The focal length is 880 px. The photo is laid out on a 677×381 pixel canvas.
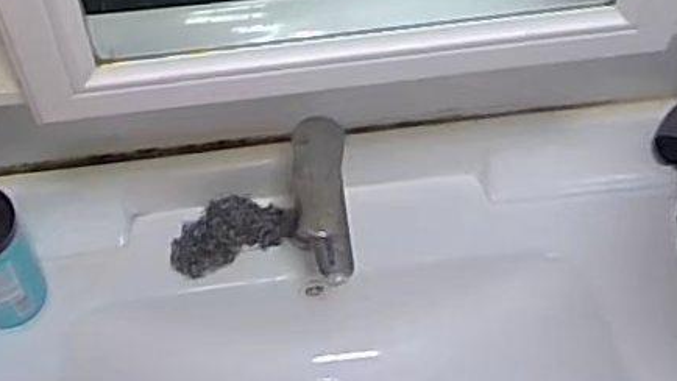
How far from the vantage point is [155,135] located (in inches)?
32.22

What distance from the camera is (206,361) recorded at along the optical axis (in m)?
0.821

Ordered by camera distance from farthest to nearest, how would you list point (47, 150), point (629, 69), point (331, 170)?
1. point (629, 69)
2. point (47, 150)
3. point (331, 170)

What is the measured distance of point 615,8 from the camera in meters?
0.588

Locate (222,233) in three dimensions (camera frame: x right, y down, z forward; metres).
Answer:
(-0.110, 0.040, 0.827)

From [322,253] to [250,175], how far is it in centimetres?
17.5

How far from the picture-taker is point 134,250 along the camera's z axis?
0.829 metres

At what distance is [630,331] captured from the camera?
82.3cm

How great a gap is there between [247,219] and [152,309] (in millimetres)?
122

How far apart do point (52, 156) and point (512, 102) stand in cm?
45.7

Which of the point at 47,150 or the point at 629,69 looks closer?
the point at 47,150

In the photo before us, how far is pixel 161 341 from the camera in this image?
79.4 centimetres

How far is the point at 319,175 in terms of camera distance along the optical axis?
72.4 centimetres

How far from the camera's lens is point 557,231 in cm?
87.0

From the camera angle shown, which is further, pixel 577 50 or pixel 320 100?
pixel 320 100

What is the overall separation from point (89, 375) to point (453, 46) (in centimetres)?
42.7

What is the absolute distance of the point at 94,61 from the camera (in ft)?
1.750

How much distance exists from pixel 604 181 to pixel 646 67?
12.5 centimetres

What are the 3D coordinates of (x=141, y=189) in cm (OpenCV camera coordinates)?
(-19.4, -0.1, 84.9)

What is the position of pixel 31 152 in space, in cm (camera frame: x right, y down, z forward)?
(-29.3, -3.6, 81.5)

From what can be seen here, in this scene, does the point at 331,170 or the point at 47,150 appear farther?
the point at 47,150

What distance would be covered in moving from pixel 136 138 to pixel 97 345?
0.638 feet

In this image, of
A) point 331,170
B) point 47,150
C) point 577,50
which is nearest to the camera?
point 577,50
